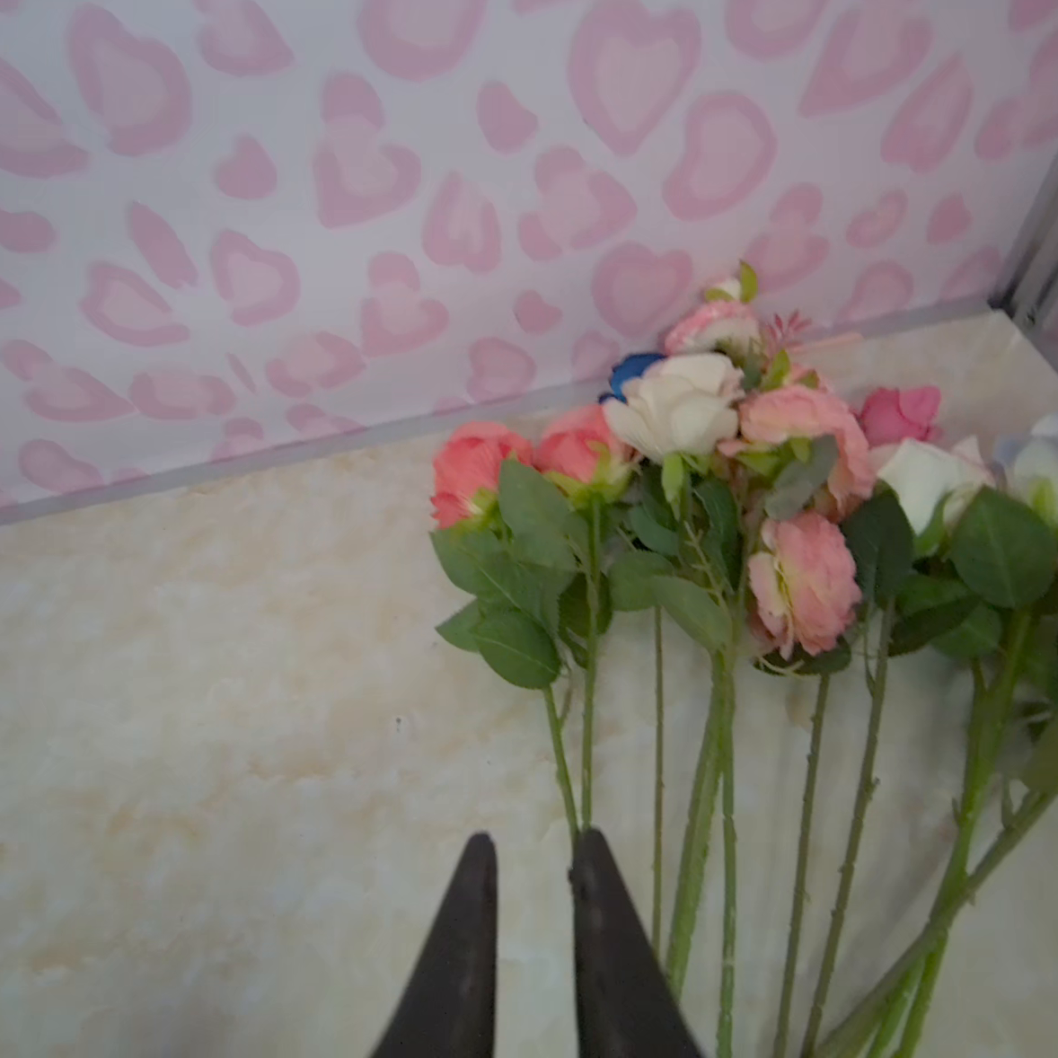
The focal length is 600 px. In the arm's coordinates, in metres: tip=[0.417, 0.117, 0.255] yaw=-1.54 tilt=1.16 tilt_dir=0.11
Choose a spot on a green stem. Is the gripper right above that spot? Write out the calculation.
Green stem: at (796, 917)
Spot straight below the gripper: (612, 983)
Offset right in the image ≈ 0.083 m
Offset up in the image ≈ 0.020 m
Image right, in the arm's axes = (cos(yaw), sin(yaw)) = (cos(-1.54), sin(-1.54)) = (0.031, -1.000)
Image up, in the arm's axes = (-sin(yaw), cos(yaw)) = (1.000, 0.031)
Move = offset right × image right + offset up × image up = 0.083 × (0.031, -1.000) + 0.020 × (1.000, 0.031) = (0.023, -0.082) m
Goal = tip + move = (0.417, 0.117) + (0.023, -0.082) = (0.440, 0.035) m
Distance to move = √(0.023² + (-0.082)²) = 0.085 m
Lined up (within 0.02 m)? 0.085 ≥ 0.02, so no
